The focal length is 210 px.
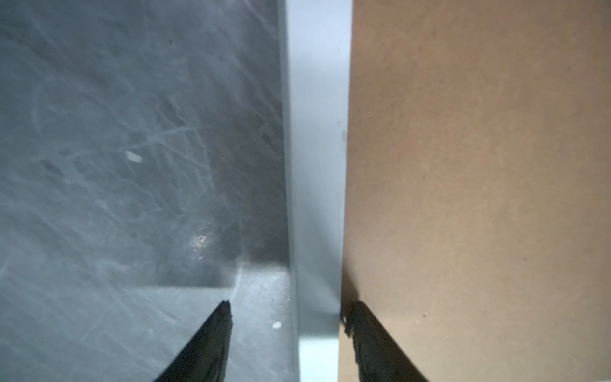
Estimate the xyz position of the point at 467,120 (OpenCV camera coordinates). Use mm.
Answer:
(67, -26, 82)

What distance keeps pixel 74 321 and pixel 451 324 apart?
0.632 ft

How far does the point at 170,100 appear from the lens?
0.261 ft

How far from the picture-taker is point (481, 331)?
11.9 cm

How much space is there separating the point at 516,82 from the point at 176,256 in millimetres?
153

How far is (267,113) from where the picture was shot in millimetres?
85

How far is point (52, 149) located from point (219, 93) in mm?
66

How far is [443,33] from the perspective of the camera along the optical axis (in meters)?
0.07

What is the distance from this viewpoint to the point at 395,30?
7.2cm

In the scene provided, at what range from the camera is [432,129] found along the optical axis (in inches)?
3.24

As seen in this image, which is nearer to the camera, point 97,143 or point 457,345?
point 97,143

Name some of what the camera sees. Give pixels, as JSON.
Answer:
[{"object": "rail", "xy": [317, 132]}]

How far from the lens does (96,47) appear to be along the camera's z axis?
0.07m

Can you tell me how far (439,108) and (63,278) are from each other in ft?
0.56

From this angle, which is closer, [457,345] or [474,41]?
[474,41]

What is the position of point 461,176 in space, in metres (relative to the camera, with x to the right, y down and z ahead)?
(0.070, -0.007, 0.088)

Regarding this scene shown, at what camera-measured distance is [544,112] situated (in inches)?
3.28

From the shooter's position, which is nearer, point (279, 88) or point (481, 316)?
point (279, 88)
